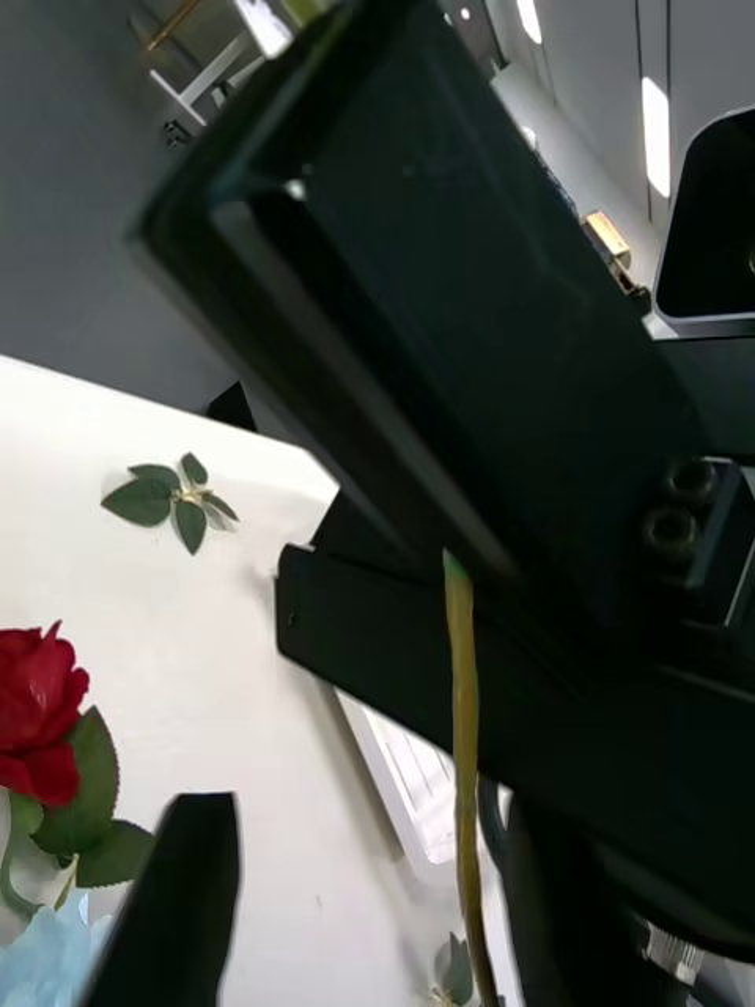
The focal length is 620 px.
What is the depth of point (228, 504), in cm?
66.2
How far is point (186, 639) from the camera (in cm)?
49.7
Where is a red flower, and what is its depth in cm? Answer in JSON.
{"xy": [35, 711], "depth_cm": 29.5}
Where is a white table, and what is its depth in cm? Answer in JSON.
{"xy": [205, 661], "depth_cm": 50.3}
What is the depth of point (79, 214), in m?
2.428
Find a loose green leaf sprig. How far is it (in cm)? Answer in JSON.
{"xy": [170, 496], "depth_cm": 57.3}
